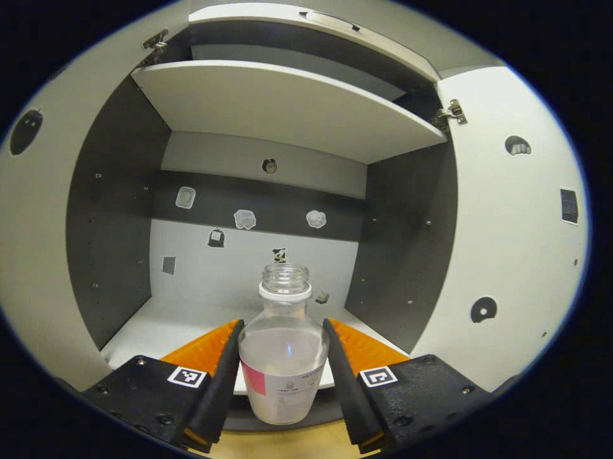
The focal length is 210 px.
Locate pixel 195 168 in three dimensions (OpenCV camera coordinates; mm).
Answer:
(-233, -151, 372)

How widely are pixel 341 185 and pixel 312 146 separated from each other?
0.127m

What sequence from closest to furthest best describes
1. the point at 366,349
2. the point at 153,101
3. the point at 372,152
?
1. the point at 366,349
2. the point at 153,101
3. the point at 372,152

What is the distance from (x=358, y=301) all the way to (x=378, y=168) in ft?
1.210

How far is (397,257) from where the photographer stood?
0.370 m

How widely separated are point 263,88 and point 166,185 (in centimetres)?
29.8

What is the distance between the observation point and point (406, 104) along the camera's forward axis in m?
0.346

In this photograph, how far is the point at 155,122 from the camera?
0.247 m

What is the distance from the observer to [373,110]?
24.9 centimetres

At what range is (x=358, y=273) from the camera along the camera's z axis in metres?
0.475

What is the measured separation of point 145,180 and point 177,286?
10.39 inches

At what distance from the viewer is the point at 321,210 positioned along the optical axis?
18.26 inches

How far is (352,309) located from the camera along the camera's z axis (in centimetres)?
46.7

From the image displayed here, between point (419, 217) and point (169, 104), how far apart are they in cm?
50.1

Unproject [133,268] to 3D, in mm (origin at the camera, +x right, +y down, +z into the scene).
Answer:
(-313, 81, 268)

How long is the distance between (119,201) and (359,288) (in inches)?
20.51

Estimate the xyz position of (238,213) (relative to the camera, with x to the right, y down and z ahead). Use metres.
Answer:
(-0.141, -0.037, 0.405)

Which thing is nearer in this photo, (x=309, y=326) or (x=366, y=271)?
(x=309, y=326)

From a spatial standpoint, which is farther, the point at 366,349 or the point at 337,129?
the point at 337,129

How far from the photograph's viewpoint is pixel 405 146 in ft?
1.139

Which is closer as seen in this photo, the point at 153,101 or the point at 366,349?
the point at 366,349

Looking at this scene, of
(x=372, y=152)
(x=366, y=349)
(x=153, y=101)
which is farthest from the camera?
(x=372, y=152)

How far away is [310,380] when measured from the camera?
0.311ft
